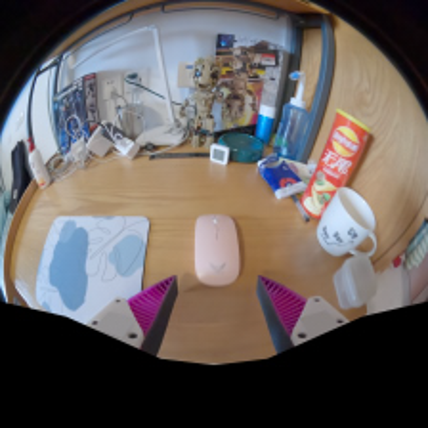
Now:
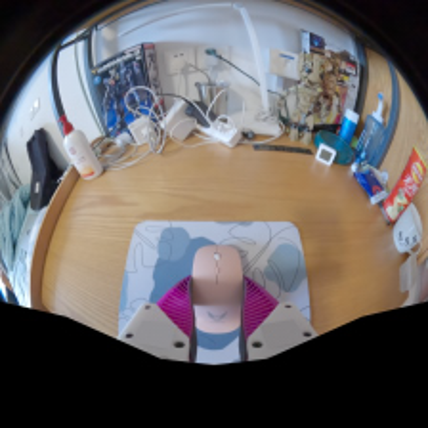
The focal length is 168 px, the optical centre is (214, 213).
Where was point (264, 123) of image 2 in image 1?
[169, 134]
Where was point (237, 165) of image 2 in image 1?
[128, 173]
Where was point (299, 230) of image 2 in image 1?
[149, 223]
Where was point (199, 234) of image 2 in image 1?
[81, 225]
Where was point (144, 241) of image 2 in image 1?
[55, 230]
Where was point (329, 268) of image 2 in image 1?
[174, 262]
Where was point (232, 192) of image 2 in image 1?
[112, 194]
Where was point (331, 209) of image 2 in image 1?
[201, 205]
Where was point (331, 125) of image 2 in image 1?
[247, 126]
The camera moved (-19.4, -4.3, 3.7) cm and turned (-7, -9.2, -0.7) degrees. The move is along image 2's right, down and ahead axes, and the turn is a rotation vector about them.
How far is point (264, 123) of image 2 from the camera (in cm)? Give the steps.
In image 1: (169, 134)
Lens distortion: too large to triangulate
Estimated depth ≈ 39.1 cm
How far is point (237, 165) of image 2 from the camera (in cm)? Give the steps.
In image 1: (128, 173)
Lens distortion: too large to triangulate
Estimated depth ≈ 32.9 cm
